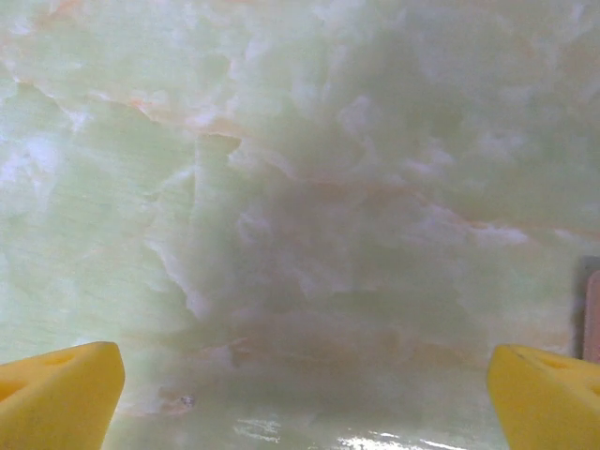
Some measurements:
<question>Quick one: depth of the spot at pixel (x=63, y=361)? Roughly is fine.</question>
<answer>3 in, roughly.</answer>
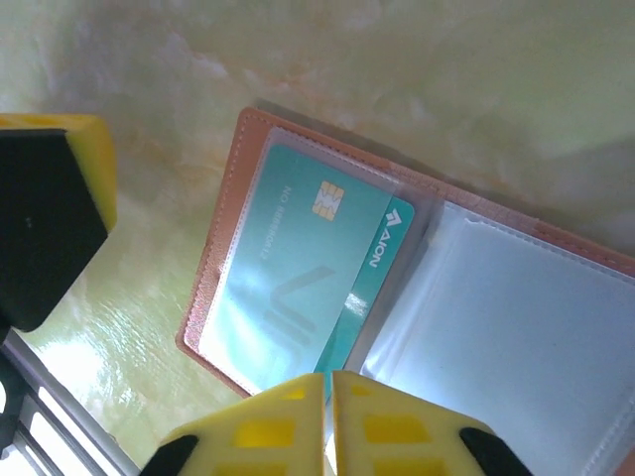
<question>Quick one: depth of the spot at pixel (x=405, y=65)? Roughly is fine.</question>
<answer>5 in, roughly.</answer>
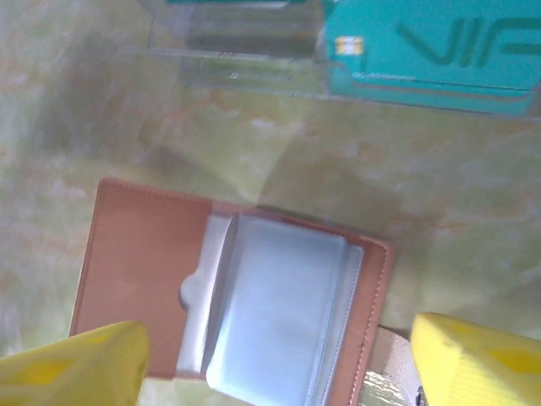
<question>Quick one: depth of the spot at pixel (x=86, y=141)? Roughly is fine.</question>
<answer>10 in, roughly.</answer>
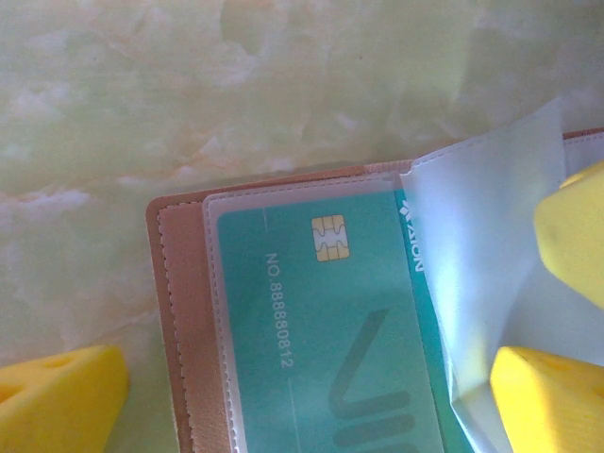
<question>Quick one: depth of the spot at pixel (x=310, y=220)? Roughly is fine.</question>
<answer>4 in, roughly.</answer>
